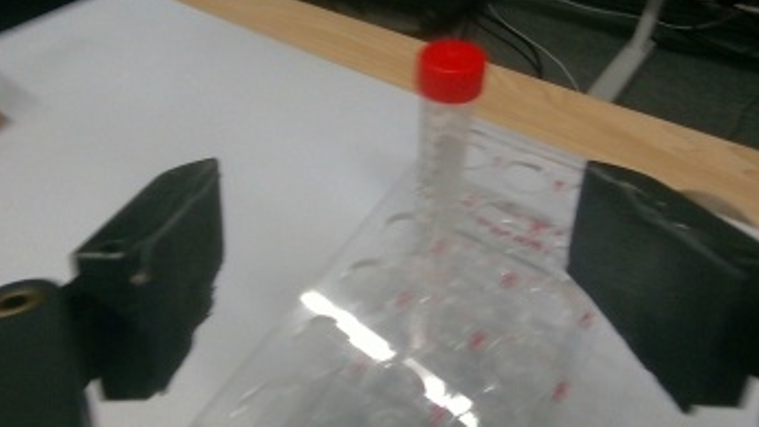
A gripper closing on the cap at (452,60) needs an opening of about 0.02 m.
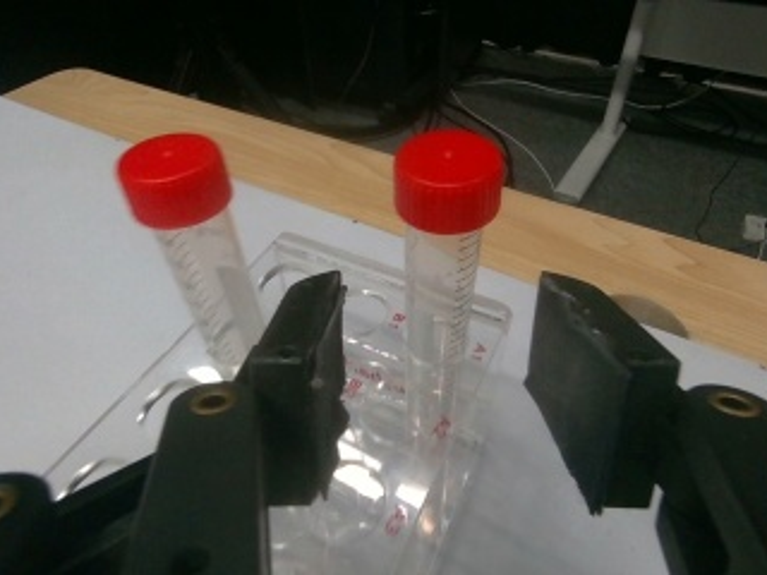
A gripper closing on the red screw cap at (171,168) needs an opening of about 0.02 m.
